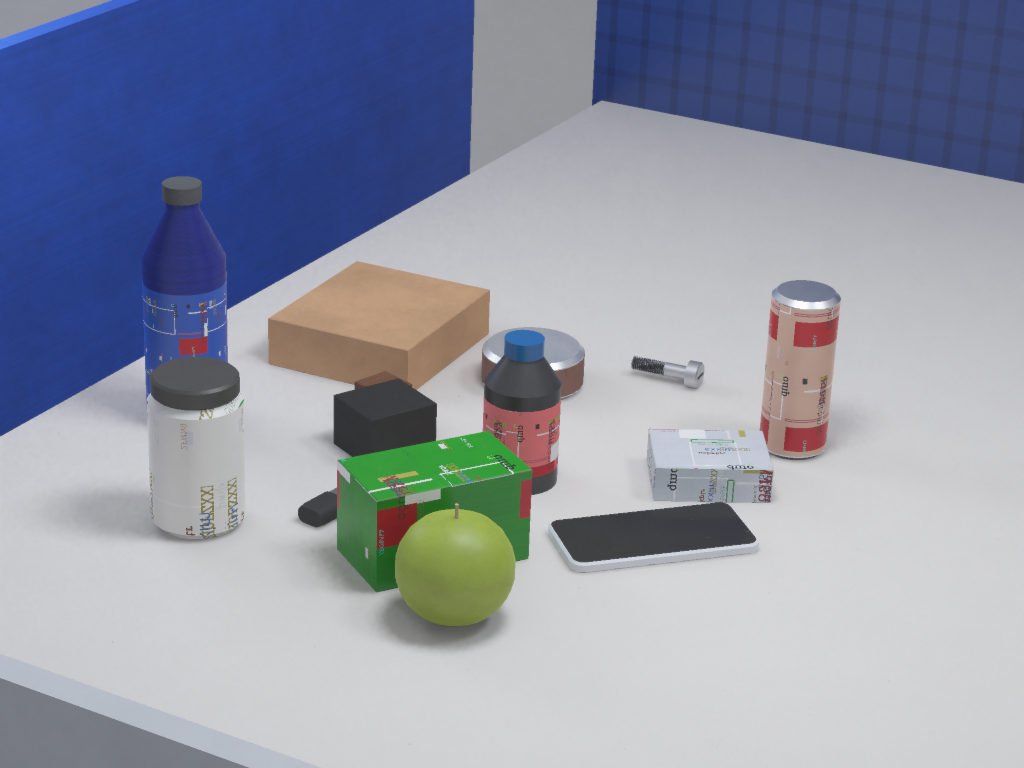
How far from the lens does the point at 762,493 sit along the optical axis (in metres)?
1.736

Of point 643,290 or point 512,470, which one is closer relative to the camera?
point 512,470

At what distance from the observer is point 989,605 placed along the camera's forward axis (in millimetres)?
1611

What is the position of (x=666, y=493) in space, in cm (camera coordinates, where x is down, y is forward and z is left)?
(8.2, 173.4, -11.6)

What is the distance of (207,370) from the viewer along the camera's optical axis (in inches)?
64.60

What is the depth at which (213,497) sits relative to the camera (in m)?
1.642

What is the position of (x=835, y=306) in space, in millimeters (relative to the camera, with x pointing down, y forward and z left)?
(-59, 1761, -247)

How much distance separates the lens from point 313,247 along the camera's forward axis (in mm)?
2501

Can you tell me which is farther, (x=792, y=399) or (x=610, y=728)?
(x=792, y=399)

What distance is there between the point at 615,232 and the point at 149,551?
2.486 ft

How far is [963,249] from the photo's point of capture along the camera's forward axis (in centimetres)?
224.2

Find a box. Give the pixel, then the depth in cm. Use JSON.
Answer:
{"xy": [378, 325], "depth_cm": 191.5}

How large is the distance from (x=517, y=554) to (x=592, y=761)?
0.831 ft

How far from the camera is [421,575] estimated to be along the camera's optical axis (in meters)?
1.523

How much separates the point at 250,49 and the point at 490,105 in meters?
3.307

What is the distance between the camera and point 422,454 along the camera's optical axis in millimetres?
1633

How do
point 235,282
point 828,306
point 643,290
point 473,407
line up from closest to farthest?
point 828,306 → point 473,407 → point 643,290 → point 235,282

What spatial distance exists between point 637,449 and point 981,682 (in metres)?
0.393
